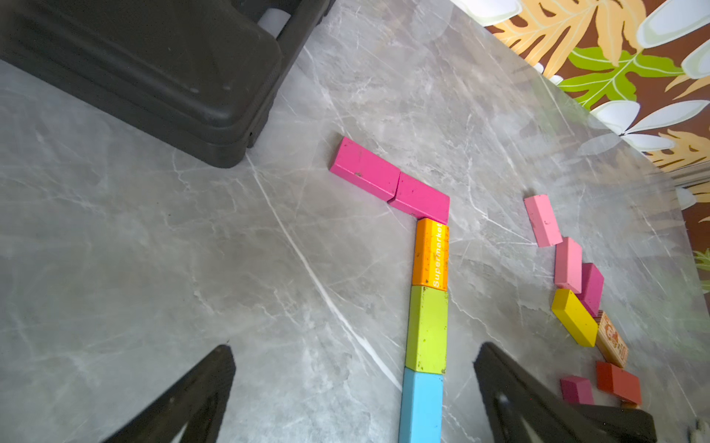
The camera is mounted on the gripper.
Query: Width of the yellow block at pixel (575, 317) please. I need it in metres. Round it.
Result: 0.03 m
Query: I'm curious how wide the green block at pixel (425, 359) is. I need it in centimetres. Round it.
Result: 3 cm
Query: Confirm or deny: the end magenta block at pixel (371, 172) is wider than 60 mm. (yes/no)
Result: no
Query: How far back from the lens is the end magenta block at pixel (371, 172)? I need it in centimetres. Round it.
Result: 21 cm
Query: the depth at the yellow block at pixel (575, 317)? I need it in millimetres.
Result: 286 mm
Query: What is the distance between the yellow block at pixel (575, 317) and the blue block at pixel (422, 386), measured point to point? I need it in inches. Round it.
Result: 9 in
